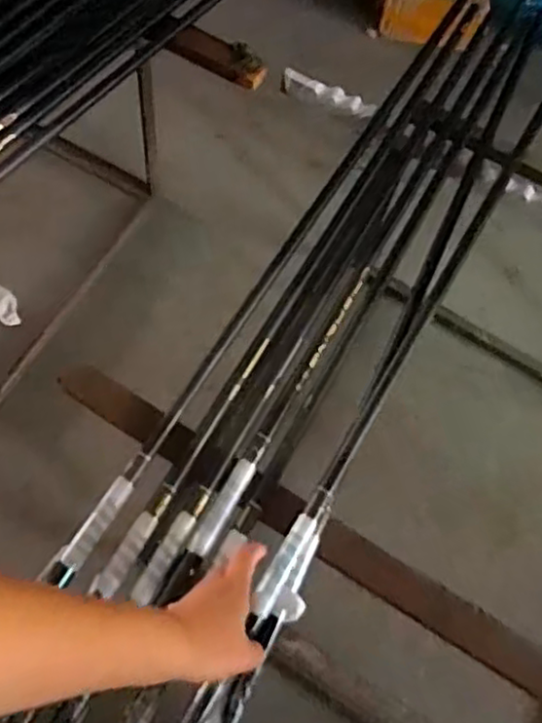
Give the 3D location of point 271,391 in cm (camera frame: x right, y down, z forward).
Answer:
(0.0, 2.8, 70.4)

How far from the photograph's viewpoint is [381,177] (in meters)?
0.801

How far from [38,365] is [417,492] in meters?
0.734

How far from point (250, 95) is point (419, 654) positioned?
1.063m

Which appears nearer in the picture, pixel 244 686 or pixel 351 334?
pixel 244 686

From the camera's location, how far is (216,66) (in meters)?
0.782

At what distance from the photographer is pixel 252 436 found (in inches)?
27.05

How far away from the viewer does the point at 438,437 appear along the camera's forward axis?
1.292 m

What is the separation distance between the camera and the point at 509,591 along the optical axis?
1162mm

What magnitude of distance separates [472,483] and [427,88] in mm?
717

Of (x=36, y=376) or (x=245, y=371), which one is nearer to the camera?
(x=245, y=371)

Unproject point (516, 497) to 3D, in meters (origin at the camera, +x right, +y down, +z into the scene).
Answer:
(0.426, 0.231, 1.219)

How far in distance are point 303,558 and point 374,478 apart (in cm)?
68.3

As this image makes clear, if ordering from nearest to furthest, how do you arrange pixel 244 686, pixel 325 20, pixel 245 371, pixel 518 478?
pixel 244 686 → pixel 245 371 → pixel 518 478 → pixel 325 20

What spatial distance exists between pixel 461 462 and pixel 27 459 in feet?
2.527

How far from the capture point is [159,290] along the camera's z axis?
4.114 ft

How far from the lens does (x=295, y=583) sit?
635mm

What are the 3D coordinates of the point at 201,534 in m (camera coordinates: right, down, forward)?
(-0.064, 0.156, 0.644)

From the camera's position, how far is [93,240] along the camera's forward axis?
4.213ft

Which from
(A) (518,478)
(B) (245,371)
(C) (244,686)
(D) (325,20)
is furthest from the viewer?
(D) (325,20)

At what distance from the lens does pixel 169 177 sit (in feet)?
4.583

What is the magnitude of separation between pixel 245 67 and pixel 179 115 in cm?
57.5

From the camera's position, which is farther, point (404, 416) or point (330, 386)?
point (404, 416)
